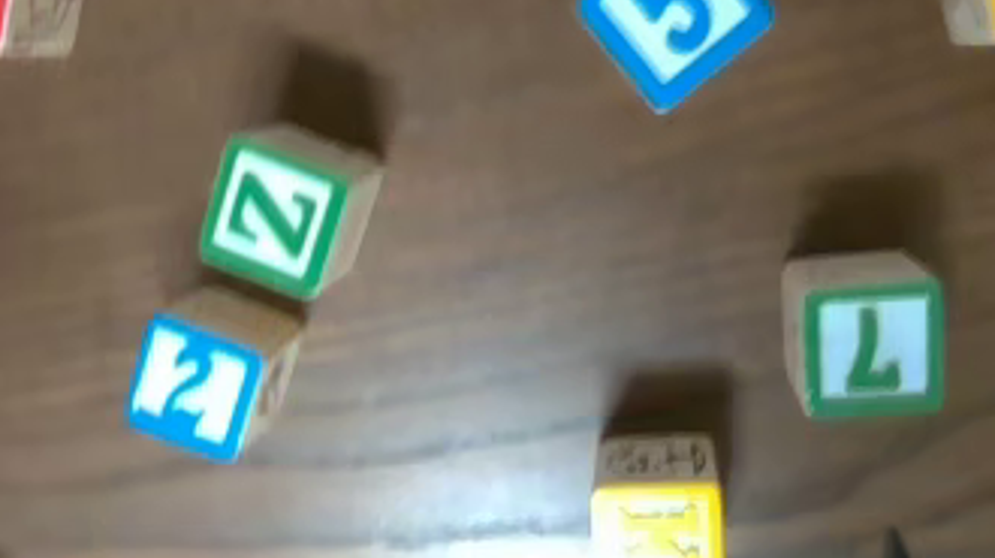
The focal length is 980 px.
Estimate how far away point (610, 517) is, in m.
0.232
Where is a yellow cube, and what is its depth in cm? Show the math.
Location: (655, 493)
Opposite edges: (592, 518), (722, 518)
Span in pixels = 722 - 592 = 130 px
Real span ≈ 3.0 cm
Distance from the camera = focal length · real span / span in pixels = 980 · 3.0 / 130 = 22.6 cm
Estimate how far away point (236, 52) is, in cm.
24.1
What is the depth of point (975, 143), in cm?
22.9
